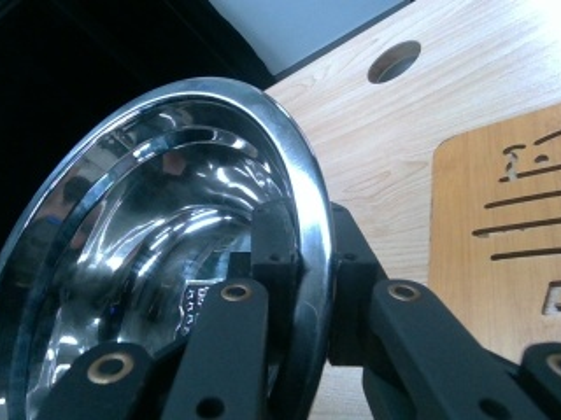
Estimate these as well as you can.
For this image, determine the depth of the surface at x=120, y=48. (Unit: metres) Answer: It's roughly 1.392 metres from the lens.
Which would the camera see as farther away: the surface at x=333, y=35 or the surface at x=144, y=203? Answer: The surface at x=333, y=35, by depth.
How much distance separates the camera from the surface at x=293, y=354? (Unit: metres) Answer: The surface at x=293, y=354 sits about 0.072 metres away.
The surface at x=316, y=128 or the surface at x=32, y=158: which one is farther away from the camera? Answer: I'd go with the surface at x=32, y=158.
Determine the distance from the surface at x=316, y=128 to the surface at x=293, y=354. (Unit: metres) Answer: My estimate is 0.305 metres.
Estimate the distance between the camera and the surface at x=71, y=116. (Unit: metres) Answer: 1.255 metres from the camera.
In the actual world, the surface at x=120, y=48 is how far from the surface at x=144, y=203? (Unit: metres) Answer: That's roughly 1.466 metres.
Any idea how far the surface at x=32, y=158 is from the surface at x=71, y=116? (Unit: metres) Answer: My estimate is 0.205 metres.
